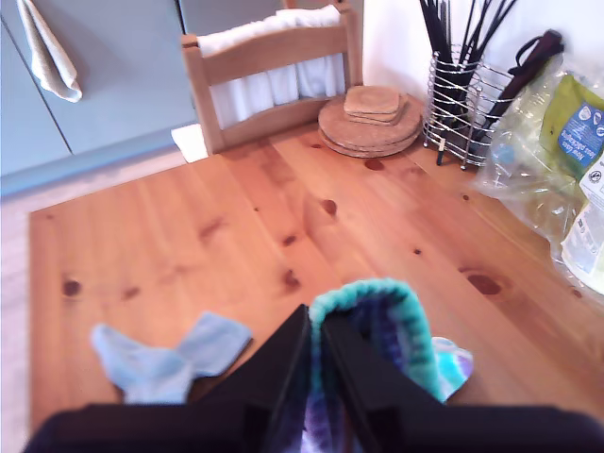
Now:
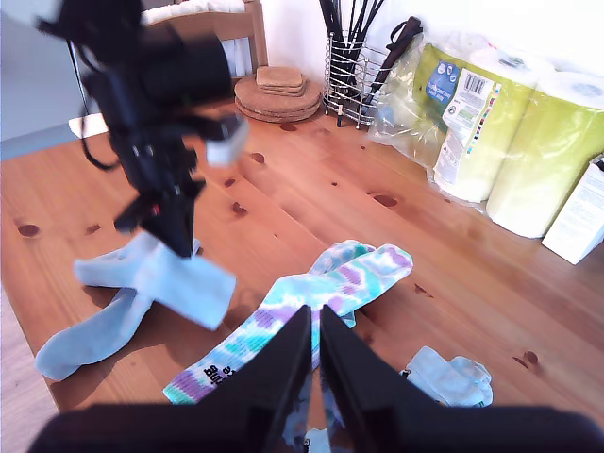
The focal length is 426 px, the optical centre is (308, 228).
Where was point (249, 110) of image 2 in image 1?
[331, 142]
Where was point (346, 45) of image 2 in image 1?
[456, 67]
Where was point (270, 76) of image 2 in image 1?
[361, 100]
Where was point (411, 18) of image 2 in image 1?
[549, 33]
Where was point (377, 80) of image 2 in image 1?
[491, 113]
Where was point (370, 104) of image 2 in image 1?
[481, 141]
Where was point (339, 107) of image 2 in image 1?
[441, 140]
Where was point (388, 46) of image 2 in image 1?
[511, 71]
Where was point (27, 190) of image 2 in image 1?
[85, 236]
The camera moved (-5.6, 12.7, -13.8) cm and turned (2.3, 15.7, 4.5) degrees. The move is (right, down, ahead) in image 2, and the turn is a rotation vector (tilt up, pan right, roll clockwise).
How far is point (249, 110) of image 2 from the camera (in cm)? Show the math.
In image 1: (331, 142)
Lens distortion: small
Corrected for the turn = (331, 142) rotated by (-2.3, -15.7, -4.5) degrees = (207, 161)
Parallax in y = 161 - 110 = 51 px
Pixels from centre = 161 - 228 = -67 px
Depth = (focal length * move down - pixels from centre * move ahead) / parallax = (426 * 12.7 - (-67) * (-13.8)) / 51 = (5410.2 - 924.6) / 51 = 4485.6 / 51 = 88.0 cm
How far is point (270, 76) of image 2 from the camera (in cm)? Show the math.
In image 1: (361, 100)
Lens distortion: small
Corrected for the turn = (361, 100) rotated by (-2.3, -15.7, -4.5) degrees = (234, 119)
Parallax in y = 119 - 76 = 43 px
Pixels from centre = 119 - 228 = -109 px
Depth = (focal length * move down - pixels from centre * move ahead) / parallax = (426 * 12.7 - (-109) * (-13.8)) / 43 = (5410.2 - 1504.2) / 43 = 3906 / 43 = 90.8 cm
